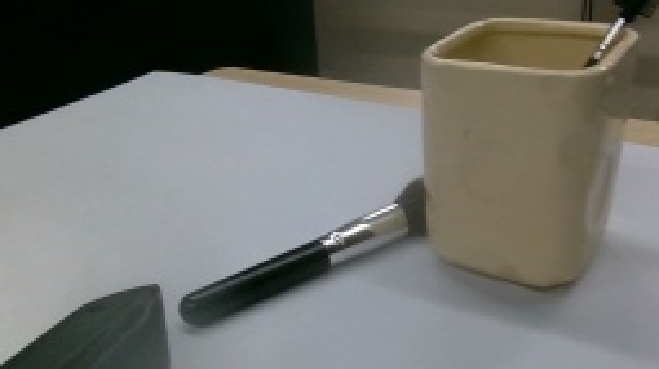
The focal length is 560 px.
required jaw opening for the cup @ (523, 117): 3.4 inches
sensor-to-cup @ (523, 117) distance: 8.9 inches
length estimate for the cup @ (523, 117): 5.1 inches
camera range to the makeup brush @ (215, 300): 10.7 inches
